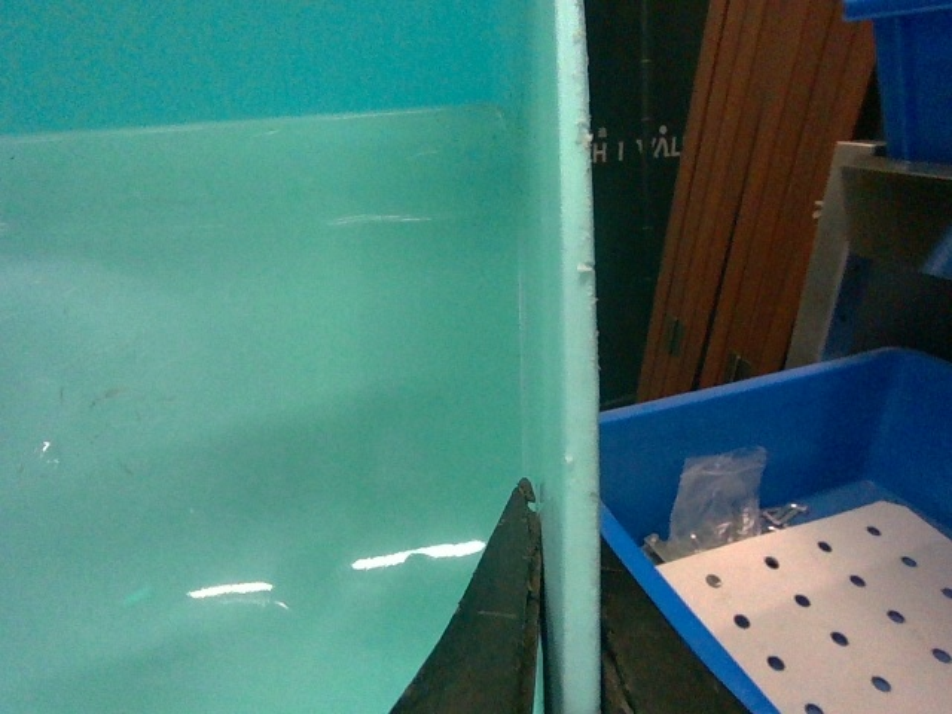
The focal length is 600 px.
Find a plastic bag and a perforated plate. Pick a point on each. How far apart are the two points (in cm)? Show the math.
Plastic bag: at (716, 512), depth: about 55.8 cm
Perforated plate: at (830, 609), depth: about 47.1 cm
Offset across the image: about 8.1 cm
Depth offset = 55.8 - 47.1 = 8.7 cm
Distance = sqrt(offset across the image^2 + depth offset^2) = sqrt(8.1^2 + 8.7^2) = 11.9 cm
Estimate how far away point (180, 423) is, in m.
0.17
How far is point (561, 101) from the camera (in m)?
0.07
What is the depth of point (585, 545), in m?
0.07
